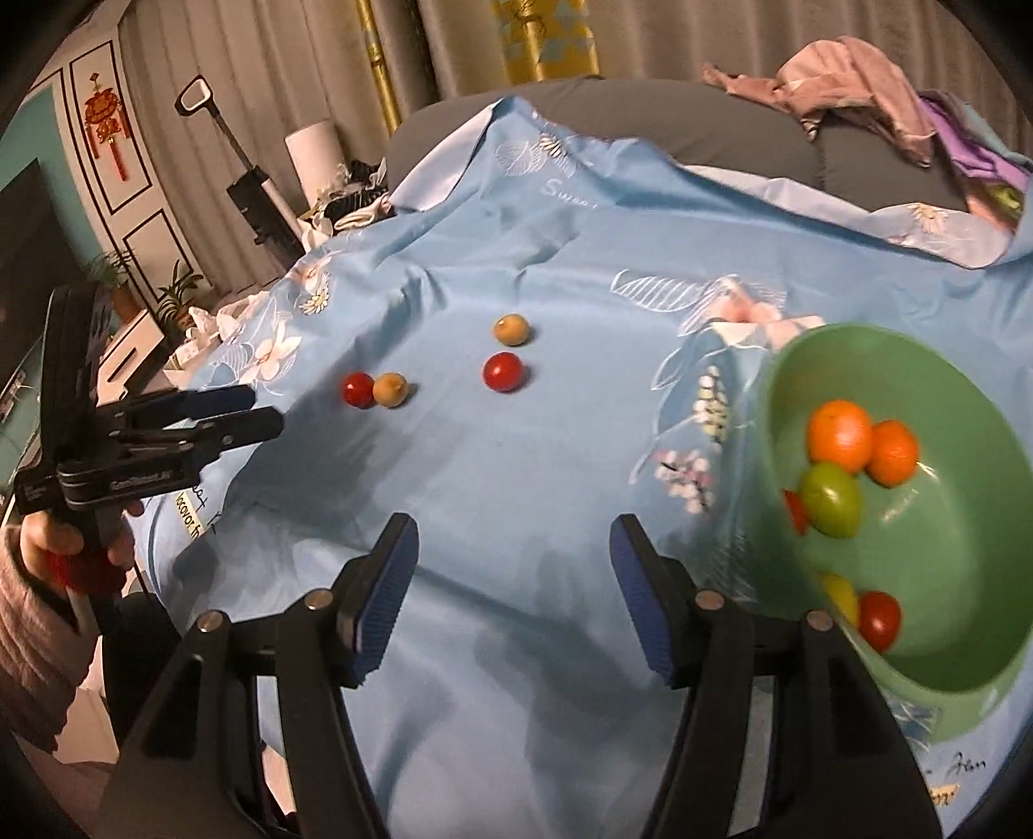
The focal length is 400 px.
If the picture were gradually cropped from its right side, which of the red tomato at <503, 371> or the green fruit at <830, 494> would survive longer? Return JSON. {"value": "the red tomato"}
If I drag the green fruit at <830, 494> straight away from the red tomato at <503, 371>, which way does it move in the image, left or right? Return JSON. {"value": "right"}
